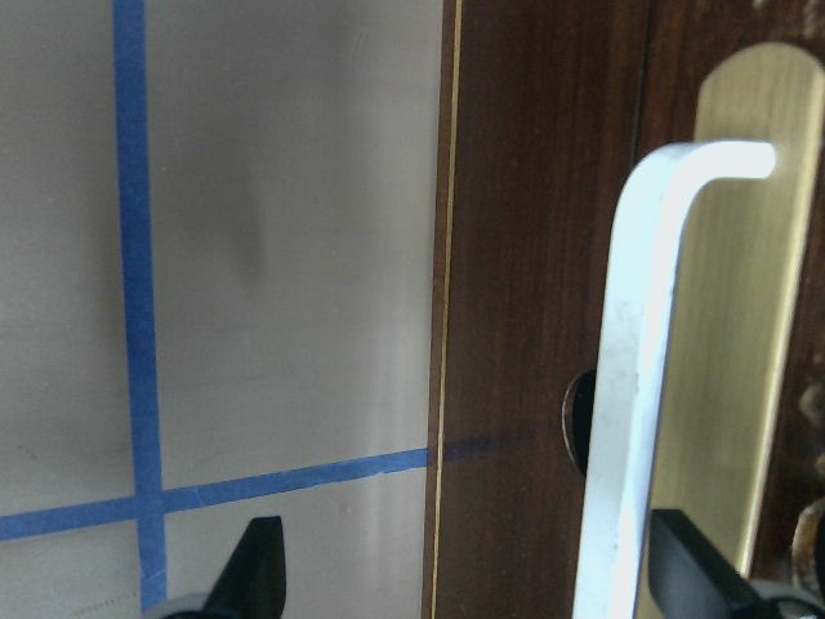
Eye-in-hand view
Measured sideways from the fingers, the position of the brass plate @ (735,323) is 60 millimetres to the right.
